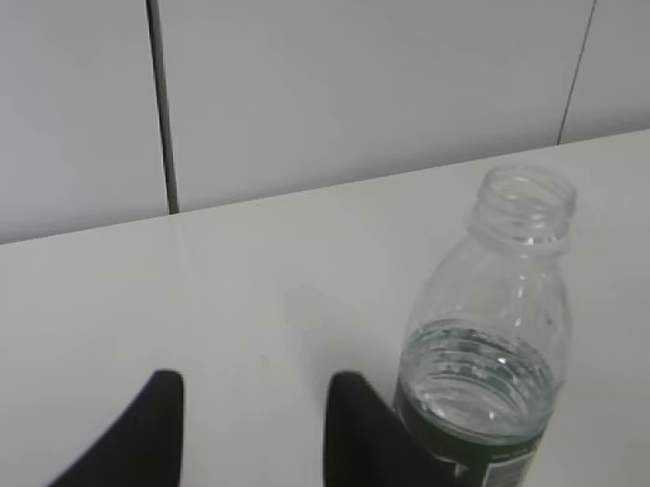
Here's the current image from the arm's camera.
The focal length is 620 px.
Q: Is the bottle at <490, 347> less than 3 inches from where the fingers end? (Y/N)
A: N
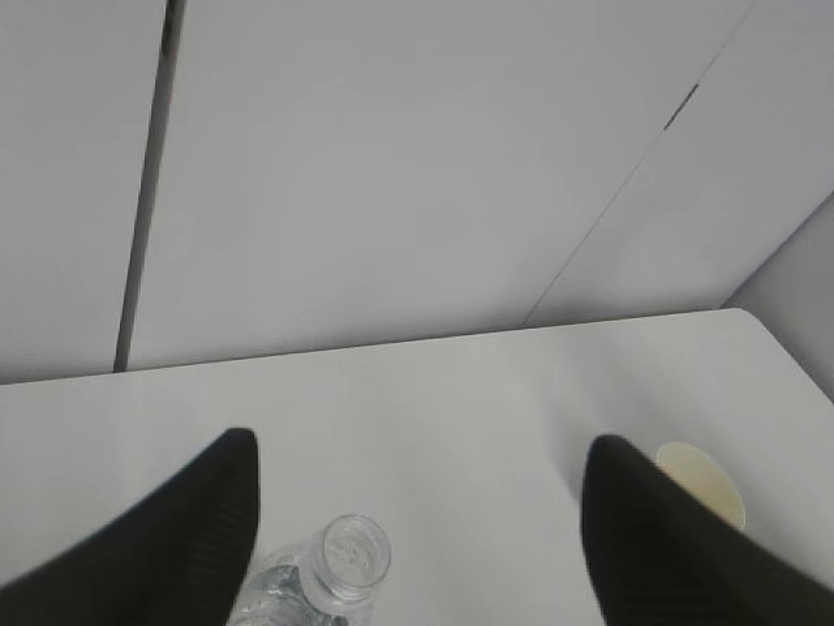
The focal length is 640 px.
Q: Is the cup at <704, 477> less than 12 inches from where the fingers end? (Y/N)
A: N
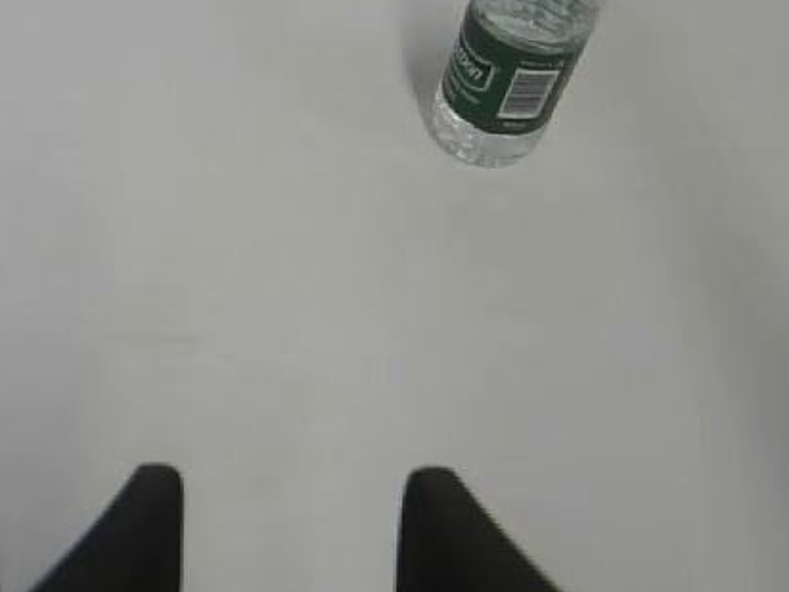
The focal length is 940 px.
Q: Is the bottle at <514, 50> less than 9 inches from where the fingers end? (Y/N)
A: N
